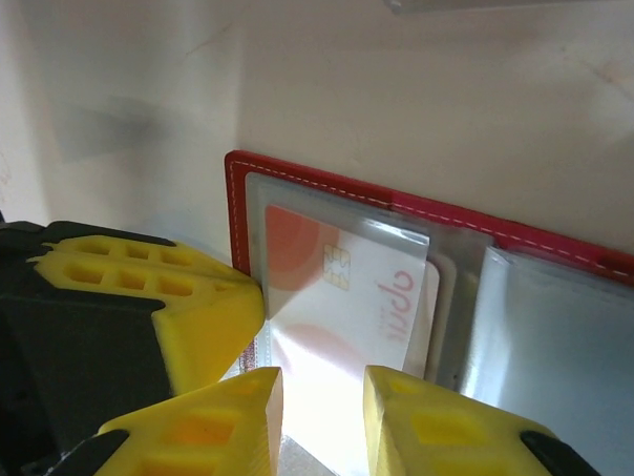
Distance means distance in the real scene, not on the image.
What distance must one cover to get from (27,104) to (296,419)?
0.24m

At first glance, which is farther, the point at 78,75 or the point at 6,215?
the point at 6,215

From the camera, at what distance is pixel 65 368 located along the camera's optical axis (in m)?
0.10

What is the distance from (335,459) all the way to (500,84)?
0.441 ft

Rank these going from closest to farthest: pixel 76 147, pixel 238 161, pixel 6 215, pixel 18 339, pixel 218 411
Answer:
1. pixel 218 411
2. pixel 18 339
3. pixel 238 161
4. pixel 76 147
5. pixel 6 215

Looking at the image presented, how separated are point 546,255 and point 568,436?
37mm

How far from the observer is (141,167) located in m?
0.18

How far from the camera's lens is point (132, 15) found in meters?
0.14

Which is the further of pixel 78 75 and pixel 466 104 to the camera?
pixel 78 75

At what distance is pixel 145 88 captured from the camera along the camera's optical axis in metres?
0.15

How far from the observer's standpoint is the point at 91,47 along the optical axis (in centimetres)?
16.9

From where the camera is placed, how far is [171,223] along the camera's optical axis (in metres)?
0.18

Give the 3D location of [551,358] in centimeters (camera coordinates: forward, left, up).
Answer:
(7.8, -4.5, -2.3)

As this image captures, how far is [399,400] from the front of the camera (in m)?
0.07

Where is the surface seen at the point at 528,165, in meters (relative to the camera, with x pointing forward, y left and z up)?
(0.077, -0.040, 0.014)

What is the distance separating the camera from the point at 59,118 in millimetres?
218

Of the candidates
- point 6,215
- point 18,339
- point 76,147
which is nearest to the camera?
point 18,339

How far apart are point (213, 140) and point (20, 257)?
65 mm

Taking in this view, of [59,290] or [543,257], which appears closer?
[543,257]

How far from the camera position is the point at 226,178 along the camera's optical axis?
134 mm

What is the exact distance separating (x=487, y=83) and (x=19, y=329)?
4.52 inches

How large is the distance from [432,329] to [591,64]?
2.32 inches

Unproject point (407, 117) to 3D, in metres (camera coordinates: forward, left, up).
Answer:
(0.089, -0.020, 0.026)
